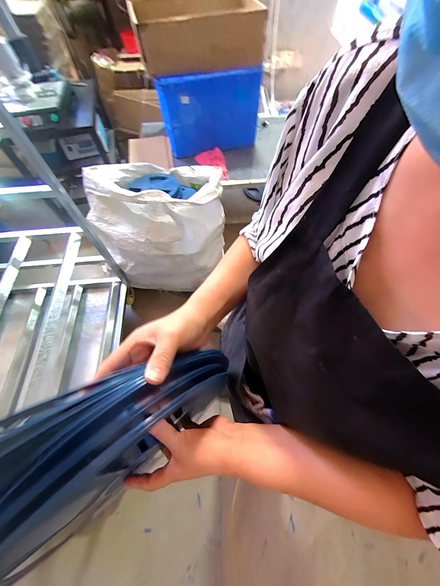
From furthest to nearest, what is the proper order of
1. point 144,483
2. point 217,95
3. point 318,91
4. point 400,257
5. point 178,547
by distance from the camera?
1. point 217,95
2. point 178,547
3. point 144,483
4. point 318,91
5. point 400,257

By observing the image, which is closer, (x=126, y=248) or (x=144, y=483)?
(x=144, y=483)

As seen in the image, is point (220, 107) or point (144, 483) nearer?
point (144, 483)

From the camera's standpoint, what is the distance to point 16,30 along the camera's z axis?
4.379 ft

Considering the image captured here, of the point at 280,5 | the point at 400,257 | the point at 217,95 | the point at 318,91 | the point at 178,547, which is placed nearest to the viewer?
the point at 400,257

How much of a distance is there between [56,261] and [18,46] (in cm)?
105.4

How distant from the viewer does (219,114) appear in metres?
1.327

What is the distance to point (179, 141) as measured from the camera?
1.331 meters

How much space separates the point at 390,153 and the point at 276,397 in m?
0.259

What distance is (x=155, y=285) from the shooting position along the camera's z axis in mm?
1311

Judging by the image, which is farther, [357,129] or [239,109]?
[239,109]

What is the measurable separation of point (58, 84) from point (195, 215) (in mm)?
1213

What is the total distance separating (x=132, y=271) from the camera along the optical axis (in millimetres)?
1198

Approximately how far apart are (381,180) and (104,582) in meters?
1.514

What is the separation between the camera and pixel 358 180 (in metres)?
0.172

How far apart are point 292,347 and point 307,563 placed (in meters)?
1.253

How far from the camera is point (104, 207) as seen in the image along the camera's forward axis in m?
1.127

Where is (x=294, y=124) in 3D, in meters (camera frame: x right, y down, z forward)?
(0.072, -0.163, 0.220)

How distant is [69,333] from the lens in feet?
3.788

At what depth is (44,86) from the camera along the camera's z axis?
1.258 meters

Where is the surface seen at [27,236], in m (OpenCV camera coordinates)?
(-0.814, -0.240, 0.959)

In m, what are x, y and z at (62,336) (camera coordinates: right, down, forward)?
(-0.783, 0.218, 1.131)

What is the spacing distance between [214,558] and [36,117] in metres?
2.173
